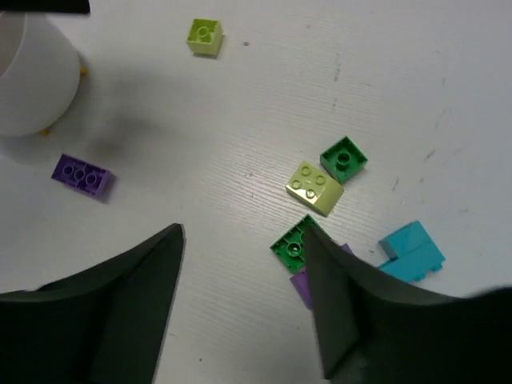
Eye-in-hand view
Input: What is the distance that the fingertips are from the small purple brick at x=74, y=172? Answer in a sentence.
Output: I estimate 0.279 m.
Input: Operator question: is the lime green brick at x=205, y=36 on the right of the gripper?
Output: No.
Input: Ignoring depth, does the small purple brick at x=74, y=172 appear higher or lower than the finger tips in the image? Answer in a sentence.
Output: In the image, the small purple brick at x=74, y=172 appears higher than the finger tips.
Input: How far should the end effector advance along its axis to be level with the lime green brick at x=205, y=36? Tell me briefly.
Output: Around 0.278 m forward.
